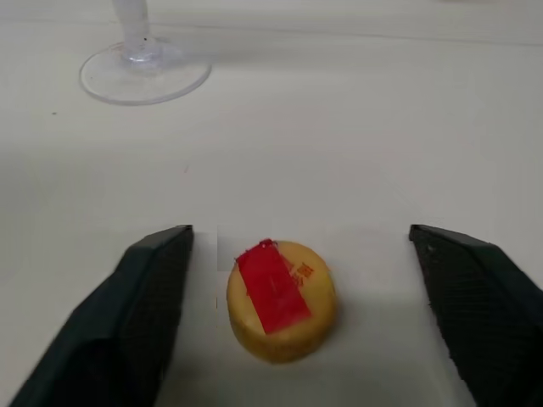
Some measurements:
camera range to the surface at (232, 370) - 8.4 cm
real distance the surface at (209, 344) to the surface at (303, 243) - 4.1 cm
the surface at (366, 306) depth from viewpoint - 9.3 cm
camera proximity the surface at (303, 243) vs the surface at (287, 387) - the surface at (287, 387)
